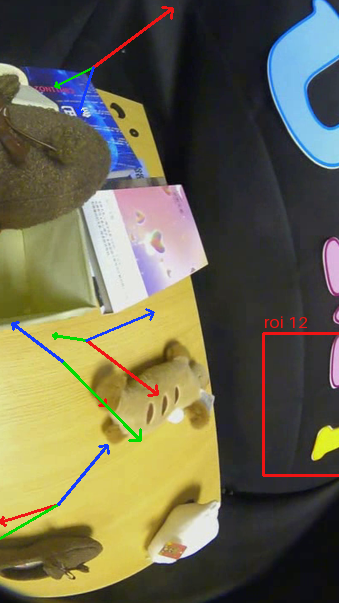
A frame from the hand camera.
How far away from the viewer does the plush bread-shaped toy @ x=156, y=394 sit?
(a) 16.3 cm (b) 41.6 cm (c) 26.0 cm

b

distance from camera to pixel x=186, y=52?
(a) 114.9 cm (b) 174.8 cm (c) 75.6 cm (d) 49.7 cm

d

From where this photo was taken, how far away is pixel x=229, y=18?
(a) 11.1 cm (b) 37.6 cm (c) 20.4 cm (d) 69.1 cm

b

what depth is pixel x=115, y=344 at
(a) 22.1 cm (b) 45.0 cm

b

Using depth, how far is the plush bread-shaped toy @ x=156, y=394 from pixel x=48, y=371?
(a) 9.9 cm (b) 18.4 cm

b

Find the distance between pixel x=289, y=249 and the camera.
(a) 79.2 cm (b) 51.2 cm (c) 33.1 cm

b

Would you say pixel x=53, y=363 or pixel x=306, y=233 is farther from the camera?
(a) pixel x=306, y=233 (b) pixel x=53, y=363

a

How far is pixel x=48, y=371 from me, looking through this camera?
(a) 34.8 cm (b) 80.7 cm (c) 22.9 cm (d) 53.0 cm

a

